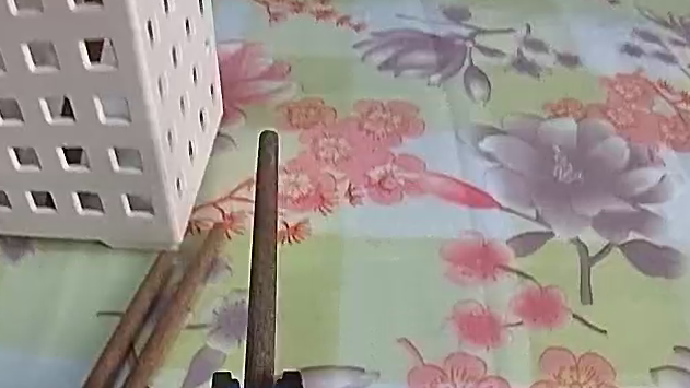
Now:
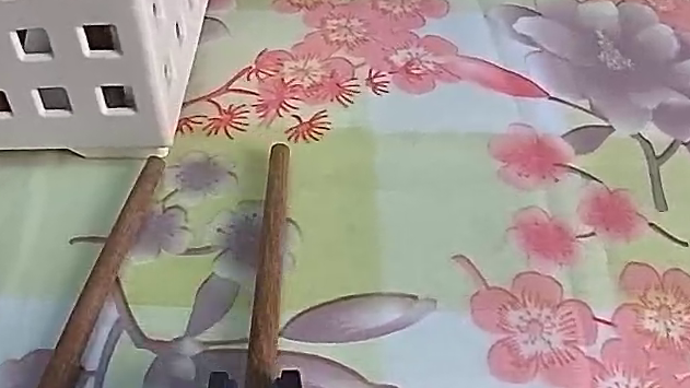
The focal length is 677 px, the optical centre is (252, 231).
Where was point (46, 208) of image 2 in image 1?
[78, 287]
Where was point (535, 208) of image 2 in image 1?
[473, 301]
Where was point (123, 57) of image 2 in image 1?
[143, 173]
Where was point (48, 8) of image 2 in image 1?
[87, 133]
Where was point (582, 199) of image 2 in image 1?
[515, 294]
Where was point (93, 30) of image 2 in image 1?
[121, 151]
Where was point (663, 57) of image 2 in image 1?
[612, 168]
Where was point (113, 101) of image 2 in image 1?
[135, 206]
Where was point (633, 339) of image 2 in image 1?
out of view
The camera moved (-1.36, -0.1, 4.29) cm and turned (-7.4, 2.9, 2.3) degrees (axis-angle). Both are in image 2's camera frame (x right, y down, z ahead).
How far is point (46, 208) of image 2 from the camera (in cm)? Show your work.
In image 1: (78, 287)
Lens distortion: too large to triangulate
Depth ≈ 17.0 cm
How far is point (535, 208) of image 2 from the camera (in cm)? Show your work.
In image 1: (473, 301)
Lens distortion: too large to triangulate
Depth ≈ 15.9 cm
